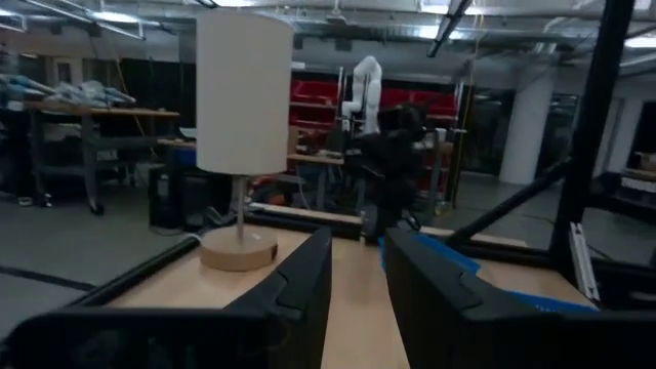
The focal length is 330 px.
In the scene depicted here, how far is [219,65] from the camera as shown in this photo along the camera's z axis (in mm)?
500

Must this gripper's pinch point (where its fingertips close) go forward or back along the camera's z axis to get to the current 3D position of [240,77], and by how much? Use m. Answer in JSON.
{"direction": "forward", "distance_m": 0.396}

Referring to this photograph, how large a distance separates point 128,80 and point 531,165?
5.58 meters

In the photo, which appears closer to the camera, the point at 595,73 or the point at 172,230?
the point at 595,73

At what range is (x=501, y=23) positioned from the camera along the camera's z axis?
4303 millimetres

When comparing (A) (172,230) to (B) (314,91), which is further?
(B) (314,91)

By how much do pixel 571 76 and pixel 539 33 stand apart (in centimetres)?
84.5

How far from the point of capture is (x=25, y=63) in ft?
12.65

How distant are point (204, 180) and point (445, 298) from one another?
2.96 m

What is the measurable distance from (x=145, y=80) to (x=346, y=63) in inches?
104.28

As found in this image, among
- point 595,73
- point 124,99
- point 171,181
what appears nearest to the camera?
point 595,73

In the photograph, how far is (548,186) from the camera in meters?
0.68

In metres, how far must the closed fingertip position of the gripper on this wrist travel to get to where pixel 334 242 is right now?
0.64

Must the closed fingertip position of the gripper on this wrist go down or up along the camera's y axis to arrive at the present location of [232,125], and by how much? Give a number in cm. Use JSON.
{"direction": "up", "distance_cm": 11.6}

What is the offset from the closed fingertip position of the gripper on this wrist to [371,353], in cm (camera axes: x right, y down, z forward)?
(3.9, 17.7, 28.3)

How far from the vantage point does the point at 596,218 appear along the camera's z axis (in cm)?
426.3

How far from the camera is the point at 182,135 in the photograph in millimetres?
3347

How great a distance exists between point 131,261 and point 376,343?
7.564ft

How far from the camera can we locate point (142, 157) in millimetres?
3528

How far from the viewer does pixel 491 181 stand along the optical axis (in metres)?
5.18

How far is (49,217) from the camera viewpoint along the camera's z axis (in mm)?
2829

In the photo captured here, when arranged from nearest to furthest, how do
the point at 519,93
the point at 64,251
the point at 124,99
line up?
the point at 64,251
the point at 124,99
the point at 519,93

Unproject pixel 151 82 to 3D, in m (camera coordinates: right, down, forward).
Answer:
(-2.233, -1.309, 4.113)

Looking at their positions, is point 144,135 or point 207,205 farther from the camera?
point 144,135

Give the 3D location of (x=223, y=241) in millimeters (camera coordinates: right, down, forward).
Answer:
(-192, 97, 599)

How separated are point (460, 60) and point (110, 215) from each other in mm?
4668

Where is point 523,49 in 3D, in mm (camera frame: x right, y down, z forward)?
(2708, -1933, 4618)
